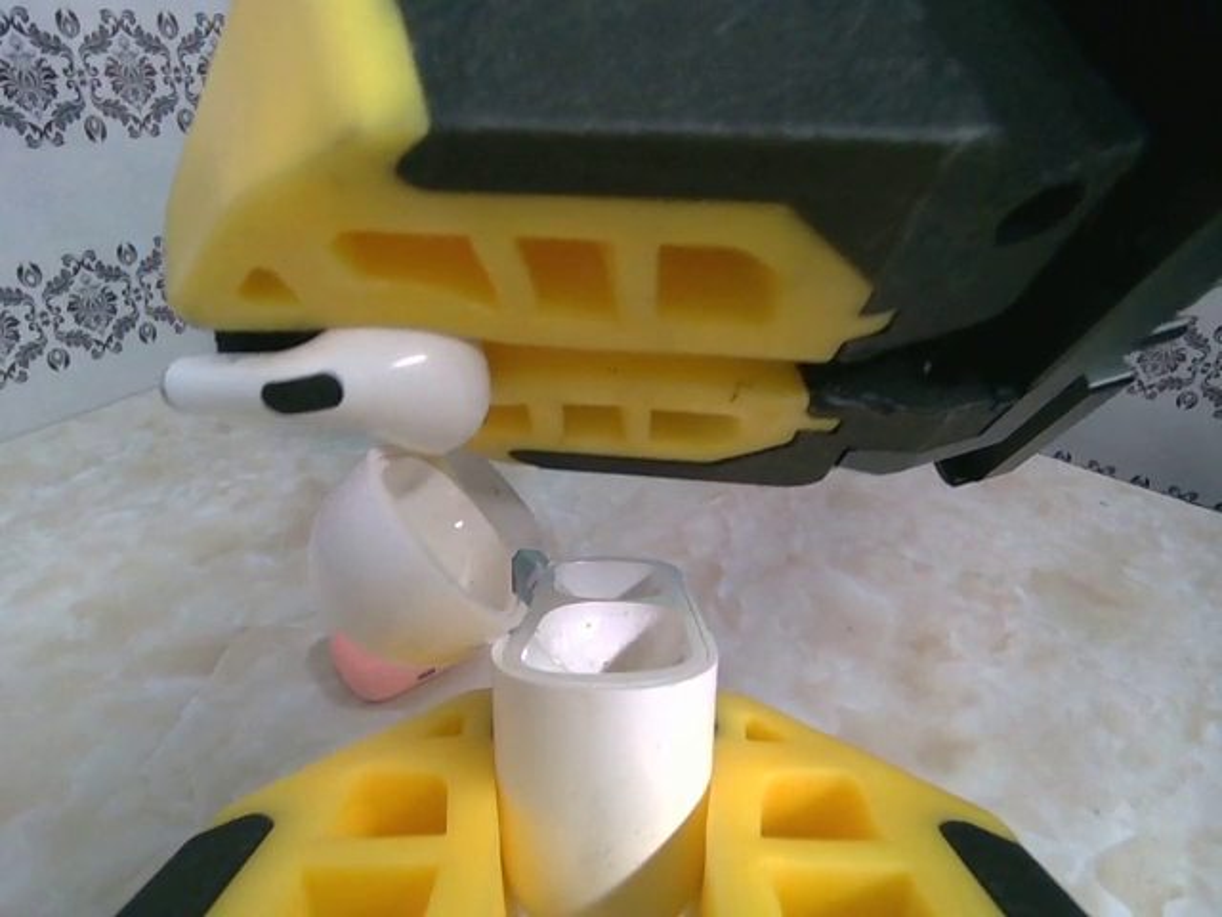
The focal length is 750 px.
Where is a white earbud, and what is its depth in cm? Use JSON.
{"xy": [335, 383], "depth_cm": 6.5}
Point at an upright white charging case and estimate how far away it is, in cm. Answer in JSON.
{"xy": [604, 744], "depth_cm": 6.1}
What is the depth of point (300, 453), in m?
0.487
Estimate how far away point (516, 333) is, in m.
0.065
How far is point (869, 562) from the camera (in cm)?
44.4
